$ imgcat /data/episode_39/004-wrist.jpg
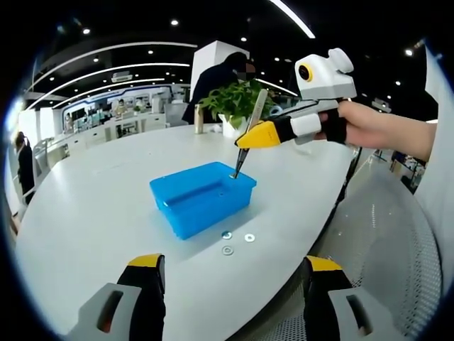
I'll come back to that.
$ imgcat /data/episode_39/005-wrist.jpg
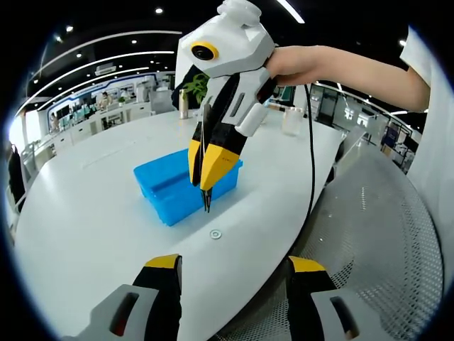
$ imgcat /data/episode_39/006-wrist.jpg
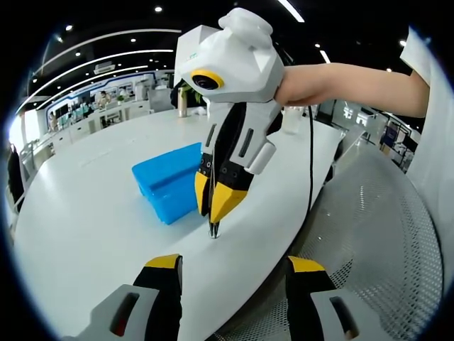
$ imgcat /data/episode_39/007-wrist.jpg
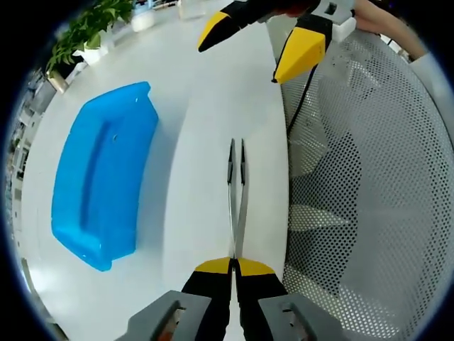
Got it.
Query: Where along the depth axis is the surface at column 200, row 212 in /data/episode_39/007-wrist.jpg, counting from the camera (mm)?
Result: 135 millimetres
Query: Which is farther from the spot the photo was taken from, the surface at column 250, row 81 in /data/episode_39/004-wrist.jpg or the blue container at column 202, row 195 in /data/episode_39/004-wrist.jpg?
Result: The surface at column 250, row 81 in /data/episode_39/004-wrist.jpg
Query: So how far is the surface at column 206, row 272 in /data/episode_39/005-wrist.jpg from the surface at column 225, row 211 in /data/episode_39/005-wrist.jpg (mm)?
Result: 110 millimetres
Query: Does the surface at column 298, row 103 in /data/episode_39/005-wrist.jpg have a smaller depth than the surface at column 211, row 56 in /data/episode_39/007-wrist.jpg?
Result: No
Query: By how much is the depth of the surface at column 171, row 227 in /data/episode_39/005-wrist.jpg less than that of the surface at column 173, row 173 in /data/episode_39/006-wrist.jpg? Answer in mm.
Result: 89 millimetres
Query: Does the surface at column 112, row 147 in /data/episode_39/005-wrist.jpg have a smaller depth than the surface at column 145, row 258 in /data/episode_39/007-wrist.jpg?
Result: No
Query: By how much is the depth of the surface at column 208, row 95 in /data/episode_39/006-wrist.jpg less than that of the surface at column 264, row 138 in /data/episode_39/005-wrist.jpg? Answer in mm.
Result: 460 millimetres
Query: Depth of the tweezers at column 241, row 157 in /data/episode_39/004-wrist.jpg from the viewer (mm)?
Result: 189 millimetres
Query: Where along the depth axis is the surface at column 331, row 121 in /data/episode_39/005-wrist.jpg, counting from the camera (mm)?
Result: 3952 millimetres
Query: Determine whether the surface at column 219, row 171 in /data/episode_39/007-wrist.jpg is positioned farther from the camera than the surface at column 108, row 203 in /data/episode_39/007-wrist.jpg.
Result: Yes
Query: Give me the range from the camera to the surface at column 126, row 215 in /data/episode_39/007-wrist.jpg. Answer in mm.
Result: 110 millimetres
